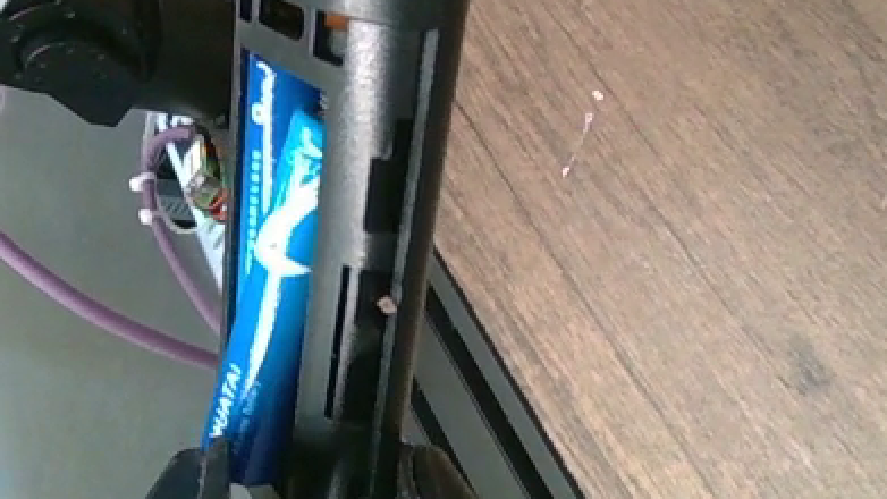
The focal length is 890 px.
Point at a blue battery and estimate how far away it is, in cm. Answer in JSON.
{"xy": [252, 407], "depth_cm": 9.4}
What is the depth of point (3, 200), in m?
0.712
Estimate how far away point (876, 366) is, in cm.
23.6
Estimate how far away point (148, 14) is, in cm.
40.3
